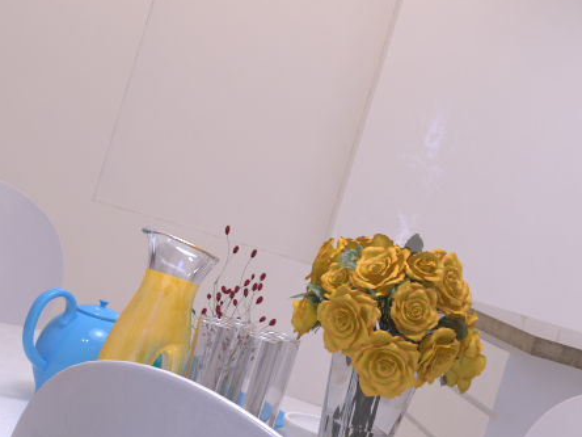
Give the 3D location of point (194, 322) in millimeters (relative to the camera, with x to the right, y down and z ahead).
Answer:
(-496, 536, 6030)

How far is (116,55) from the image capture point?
5899 mm

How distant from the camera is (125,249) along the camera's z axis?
5.96 meters

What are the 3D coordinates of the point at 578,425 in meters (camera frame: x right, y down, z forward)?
(0.48, 0.35, 1.92)

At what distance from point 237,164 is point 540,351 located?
3.61 meters

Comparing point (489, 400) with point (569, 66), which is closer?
point (489, 400)

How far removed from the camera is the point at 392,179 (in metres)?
6.14

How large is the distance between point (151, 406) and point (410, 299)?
591 mm

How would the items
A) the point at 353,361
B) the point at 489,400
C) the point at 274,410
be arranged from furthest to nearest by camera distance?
the point at 489,400 → the point at 274,410 → the point at 353,361

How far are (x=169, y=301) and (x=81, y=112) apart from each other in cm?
466

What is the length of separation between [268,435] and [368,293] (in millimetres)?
636

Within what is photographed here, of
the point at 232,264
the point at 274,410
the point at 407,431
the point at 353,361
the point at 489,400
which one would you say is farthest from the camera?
the point at 232,264

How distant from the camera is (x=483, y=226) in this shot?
6.23 meters

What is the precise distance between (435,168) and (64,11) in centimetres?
207

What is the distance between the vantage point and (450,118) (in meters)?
6.17

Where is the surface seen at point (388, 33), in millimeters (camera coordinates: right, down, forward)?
(524, -989, 6209)

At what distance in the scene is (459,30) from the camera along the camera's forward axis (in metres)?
6.15

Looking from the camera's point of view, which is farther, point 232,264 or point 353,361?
point 232,264

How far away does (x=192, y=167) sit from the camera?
6.12m

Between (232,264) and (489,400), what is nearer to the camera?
(489,400)

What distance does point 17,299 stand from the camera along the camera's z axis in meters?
2.49

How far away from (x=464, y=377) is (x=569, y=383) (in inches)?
60.9

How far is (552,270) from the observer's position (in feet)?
20.7
